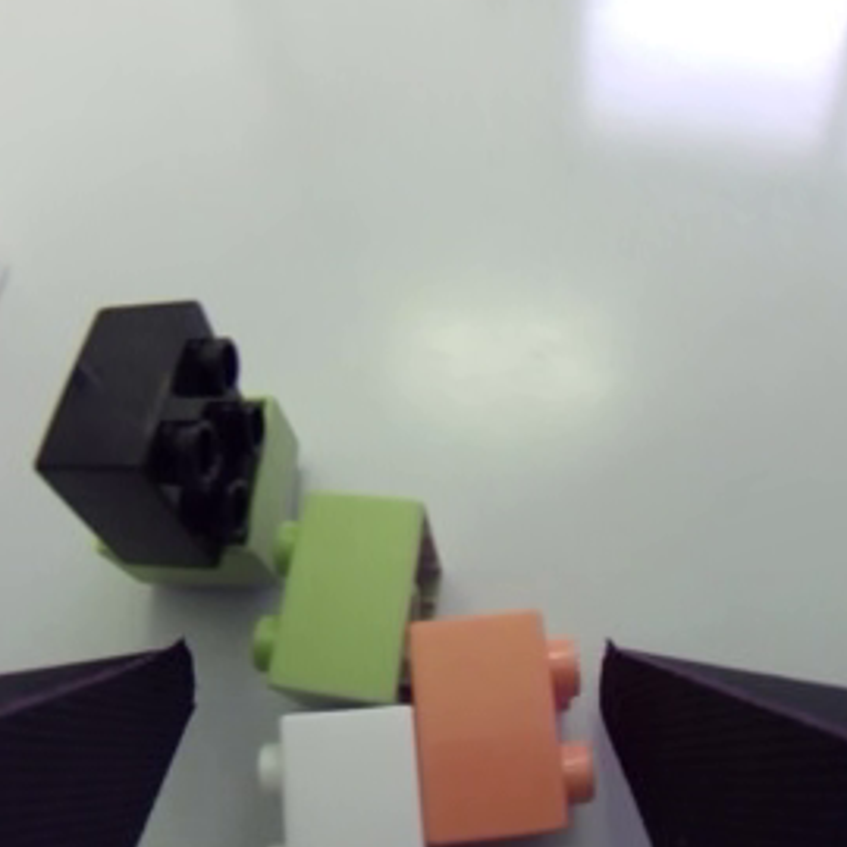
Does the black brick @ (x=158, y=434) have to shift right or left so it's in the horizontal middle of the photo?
Right.
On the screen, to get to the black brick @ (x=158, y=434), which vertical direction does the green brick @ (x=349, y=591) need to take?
Up.
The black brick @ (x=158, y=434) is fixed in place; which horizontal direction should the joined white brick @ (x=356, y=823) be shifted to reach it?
Left.
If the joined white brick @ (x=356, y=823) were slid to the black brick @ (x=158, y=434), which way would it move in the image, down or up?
Up.
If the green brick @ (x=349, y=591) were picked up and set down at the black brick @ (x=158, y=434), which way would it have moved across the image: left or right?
Left.
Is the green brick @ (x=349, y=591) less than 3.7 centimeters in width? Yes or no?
Yes.
